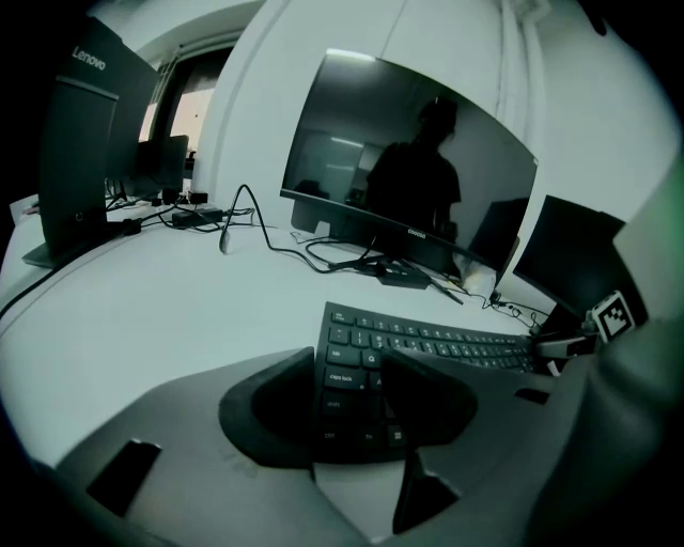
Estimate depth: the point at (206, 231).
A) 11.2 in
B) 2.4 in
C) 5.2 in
A
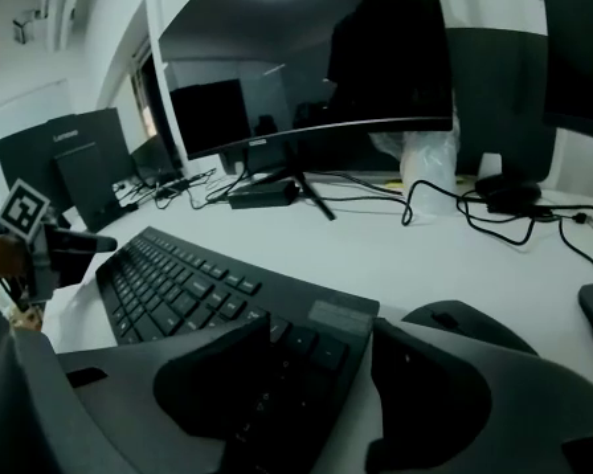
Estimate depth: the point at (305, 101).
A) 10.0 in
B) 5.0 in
A
